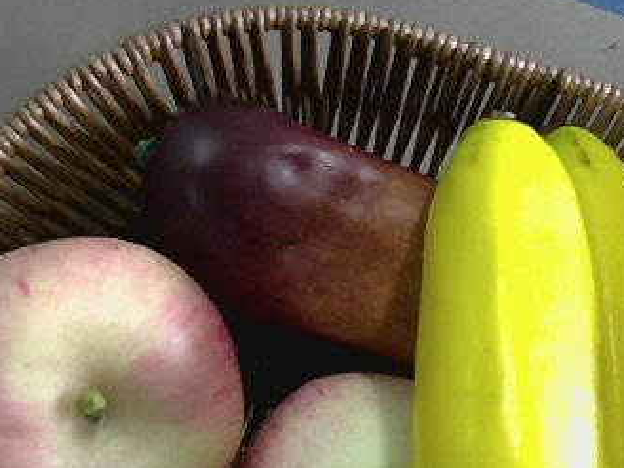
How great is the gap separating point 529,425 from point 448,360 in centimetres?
2.3

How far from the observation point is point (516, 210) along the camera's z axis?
0.203 m

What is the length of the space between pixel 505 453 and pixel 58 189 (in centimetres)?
15.4

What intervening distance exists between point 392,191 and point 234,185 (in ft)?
0.137

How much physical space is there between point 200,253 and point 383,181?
52mm

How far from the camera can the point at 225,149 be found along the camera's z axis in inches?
9.30

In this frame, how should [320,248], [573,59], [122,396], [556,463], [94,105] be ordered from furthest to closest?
[573,59] → [94,105] → [320,248] → [122,396] → [556,463]

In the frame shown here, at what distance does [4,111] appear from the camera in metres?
0.292

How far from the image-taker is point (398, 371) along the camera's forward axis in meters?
0.241

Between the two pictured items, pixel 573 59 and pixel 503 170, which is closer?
pixel 503 170

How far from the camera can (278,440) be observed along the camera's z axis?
0.217 meters

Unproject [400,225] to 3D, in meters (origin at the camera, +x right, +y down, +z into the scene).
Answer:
(0.023, -0.002, 0.233)

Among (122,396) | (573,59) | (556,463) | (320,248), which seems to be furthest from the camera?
(573,59)

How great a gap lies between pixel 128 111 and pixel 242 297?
0.068 metres

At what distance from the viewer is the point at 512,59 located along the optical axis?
10.09 inches

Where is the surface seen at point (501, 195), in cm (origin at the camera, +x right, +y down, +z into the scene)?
(4.4, -0.9, 20.6)

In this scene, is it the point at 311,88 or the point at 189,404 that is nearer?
the point at 189,404

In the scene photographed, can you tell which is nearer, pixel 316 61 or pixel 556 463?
pixel 556 463

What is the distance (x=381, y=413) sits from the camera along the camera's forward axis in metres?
0.216

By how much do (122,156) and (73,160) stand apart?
0.61 inches

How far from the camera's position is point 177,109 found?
268 mm

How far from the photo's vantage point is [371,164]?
0.238 metres

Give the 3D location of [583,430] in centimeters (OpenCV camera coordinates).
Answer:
(5.7, 4.1, 18.2)
